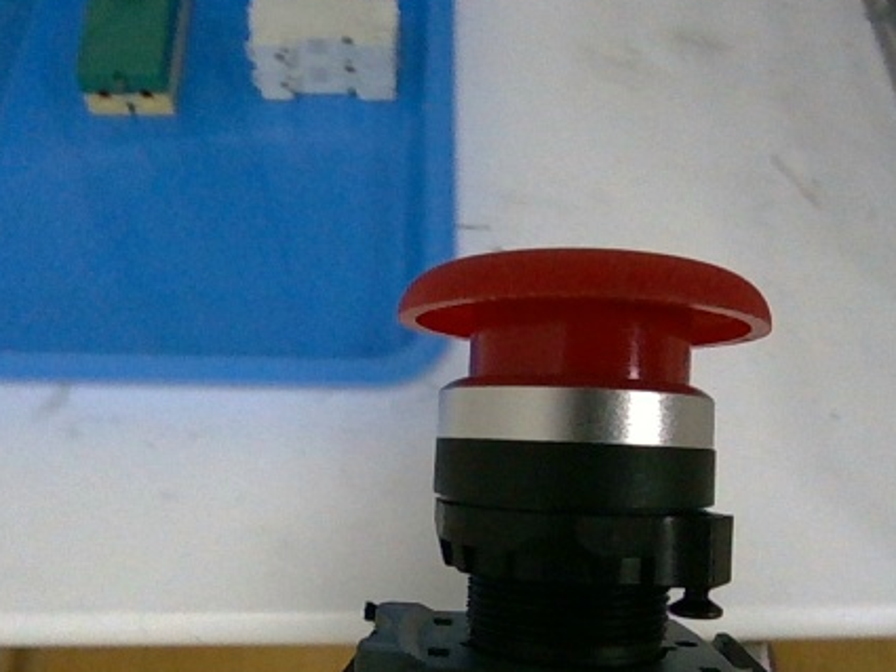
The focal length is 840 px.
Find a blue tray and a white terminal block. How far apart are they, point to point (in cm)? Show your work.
Blue tray: pixel (17, 266), depth ≈ 40.1 cm
White terminal block: pixel (323, 34), depth ≈ 43.7 cm
Offset in the image plane ≈ 19.1 cm
Depth offset = 43.7 − 40.1 = 3.6 cm
Straight-line distance = √(offset in the image plane² + depth offset²) = √(19.1² + 3.6²) = 19.4 cm
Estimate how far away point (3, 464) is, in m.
0.357
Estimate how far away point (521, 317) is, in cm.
8.1
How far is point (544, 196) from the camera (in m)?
0.437
